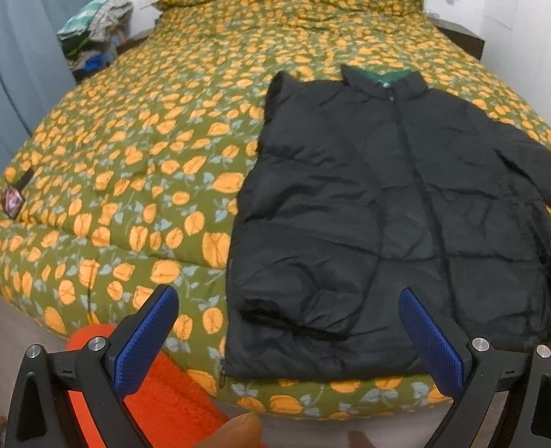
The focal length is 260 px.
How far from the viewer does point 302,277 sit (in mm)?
249

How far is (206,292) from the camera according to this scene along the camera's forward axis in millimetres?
301

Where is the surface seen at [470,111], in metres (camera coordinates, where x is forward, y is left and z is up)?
(0.419, -0.432, 0.247)

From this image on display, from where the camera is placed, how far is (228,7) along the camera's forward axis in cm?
110.2

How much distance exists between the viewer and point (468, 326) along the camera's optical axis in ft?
0.634

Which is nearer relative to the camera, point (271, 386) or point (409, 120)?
point (271, 386)

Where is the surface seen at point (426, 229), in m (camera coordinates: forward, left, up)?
(0.276, -0.181, -0.008)

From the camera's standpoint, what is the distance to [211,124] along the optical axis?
49.3 centimetres

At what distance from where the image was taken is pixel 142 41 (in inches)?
55.11

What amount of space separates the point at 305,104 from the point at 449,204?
0.786 feet

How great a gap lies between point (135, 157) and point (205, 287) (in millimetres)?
328

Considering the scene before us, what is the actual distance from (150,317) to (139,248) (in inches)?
11.93

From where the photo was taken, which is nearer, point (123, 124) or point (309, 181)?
point (309, 181)

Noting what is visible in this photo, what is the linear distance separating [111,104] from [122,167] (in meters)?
0.405

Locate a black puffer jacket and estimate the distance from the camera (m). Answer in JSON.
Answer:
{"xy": [396, 208], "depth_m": 0.305}

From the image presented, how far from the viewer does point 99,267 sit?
31.9cm

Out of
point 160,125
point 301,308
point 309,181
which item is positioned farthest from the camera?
point 160,125

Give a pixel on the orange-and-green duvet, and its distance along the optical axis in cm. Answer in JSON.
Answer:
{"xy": [141, 169], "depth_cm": 44.0}

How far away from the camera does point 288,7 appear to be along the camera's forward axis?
1031 millimetres
